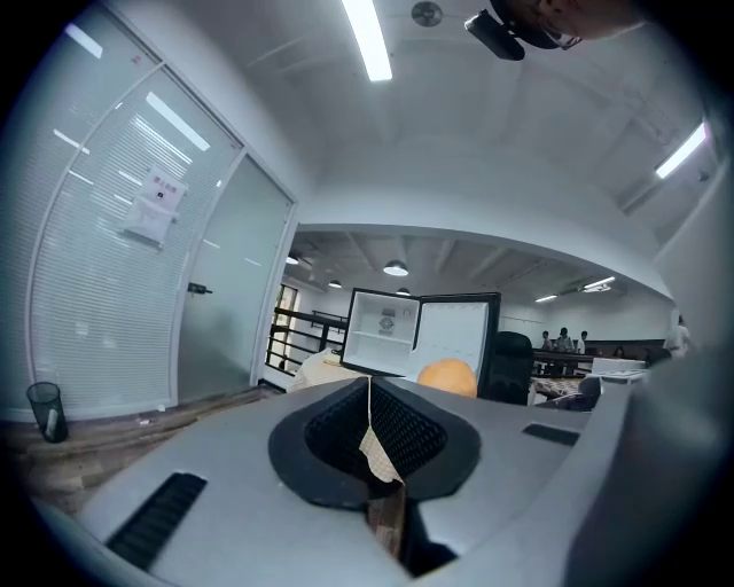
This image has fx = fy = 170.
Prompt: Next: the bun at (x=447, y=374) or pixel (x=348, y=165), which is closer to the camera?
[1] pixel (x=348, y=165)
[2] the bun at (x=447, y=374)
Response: [2]

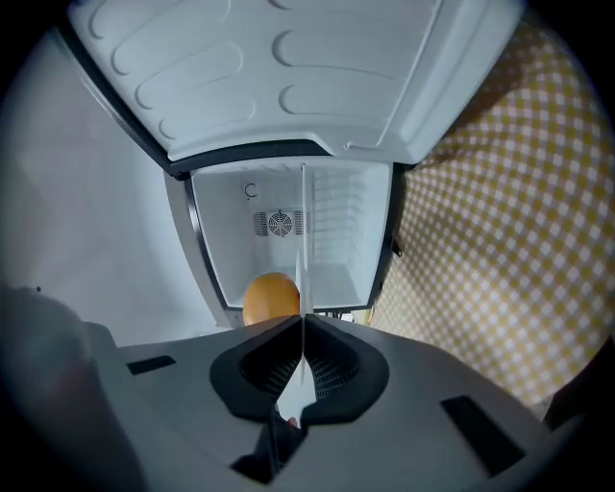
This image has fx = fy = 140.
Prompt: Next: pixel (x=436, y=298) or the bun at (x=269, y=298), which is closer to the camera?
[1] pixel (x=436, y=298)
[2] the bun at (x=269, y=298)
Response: [2]

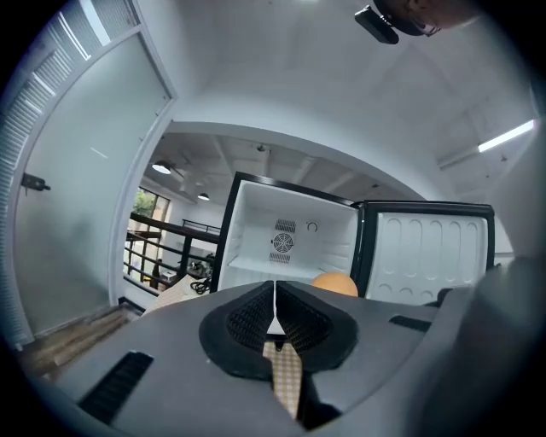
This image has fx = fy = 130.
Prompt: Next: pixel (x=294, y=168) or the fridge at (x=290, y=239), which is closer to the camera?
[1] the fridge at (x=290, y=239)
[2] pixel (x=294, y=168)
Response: [1]

